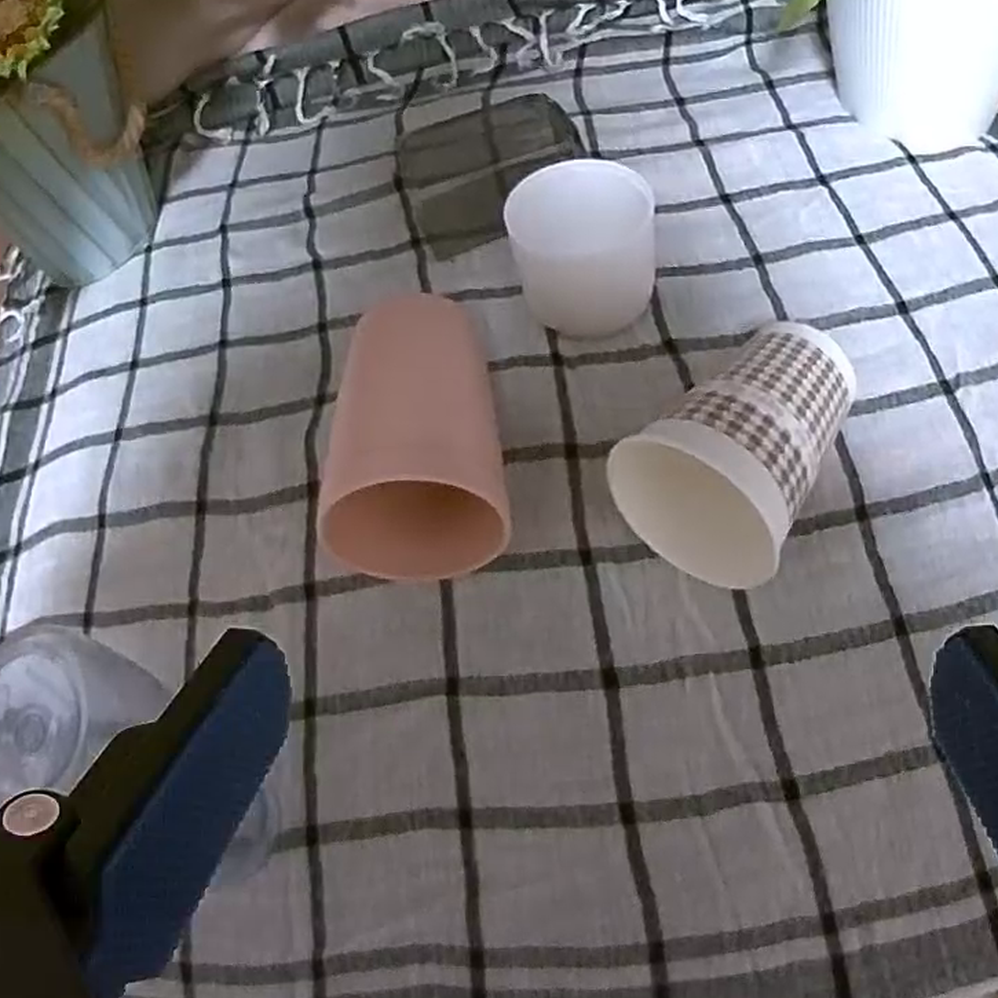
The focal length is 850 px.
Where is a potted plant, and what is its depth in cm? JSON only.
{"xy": [935, 19], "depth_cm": 40.4}
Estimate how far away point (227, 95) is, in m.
0.546
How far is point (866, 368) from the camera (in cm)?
38.2
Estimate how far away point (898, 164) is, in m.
0.472
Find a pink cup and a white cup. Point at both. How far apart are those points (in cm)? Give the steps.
Pink cup: pixel (416, 439), depth ≈ 30.1 cm
White cup: pixel (581, 242), depth ≈ 36.4 cm
Gap in the image plane ≈ 10.1 cm
Depth gap = 36.4 - 30.1 = 6.3 cm
Total distance = √(gap in the image plane² + depth gap²) = √(10.1² + 6.3²) = 11.9 cm
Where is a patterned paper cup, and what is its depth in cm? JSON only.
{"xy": [735, 453], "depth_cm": 28.4}
